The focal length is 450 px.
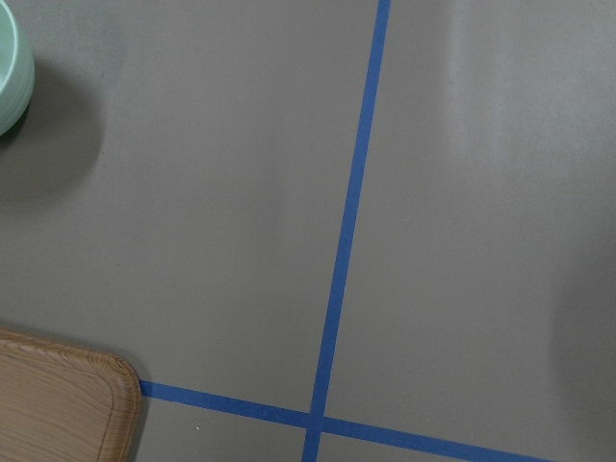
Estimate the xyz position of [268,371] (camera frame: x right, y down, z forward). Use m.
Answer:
(-0.028, 0.096, 0.314)

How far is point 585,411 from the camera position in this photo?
30.0 centimetres

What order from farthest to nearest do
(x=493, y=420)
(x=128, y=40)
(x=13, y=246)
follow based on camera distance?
(x=128, y=40), (x=13, y=246), (x=493, y=420)

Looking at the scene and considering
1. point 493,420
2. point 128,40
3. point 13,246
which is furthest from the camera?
point 128,40

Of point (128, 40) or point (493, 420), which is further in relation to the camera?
point (128, 40)

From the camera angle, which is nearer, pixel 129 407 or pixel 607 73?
pixel 129 407

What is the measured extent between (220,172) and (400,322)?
0.18 metres

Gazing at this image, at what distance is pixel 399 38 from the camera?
367 millimetres

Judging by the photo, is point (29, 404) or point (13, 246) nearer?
point (29, 404)

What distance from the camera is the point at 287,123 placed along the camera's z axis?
13.94 inches

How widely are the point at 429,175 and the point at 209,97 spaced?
186 millimetres

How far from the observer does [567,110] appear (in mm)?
347

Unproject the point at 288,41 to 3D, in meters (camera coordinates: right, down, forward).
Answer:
(-0.017, -0.159, 0.370)

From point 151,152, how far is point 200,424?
0.679 feet

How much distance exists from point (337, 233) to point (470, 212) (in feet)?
0.33

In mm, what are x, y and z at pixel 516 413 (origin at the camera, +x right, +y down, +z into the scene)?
(140, 121, 302)

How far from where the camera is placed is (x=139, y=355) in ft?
1.05

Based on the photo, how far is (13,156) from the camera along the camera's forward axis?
357mm

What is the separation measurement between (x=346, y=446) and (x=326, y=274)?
0.12 m

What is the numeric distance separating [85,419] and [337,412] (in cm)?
16.9

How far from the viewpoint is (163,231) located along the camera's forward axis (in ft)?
1.11

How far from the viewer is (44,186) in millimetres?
351

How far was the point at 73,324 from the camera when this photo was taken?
326mm
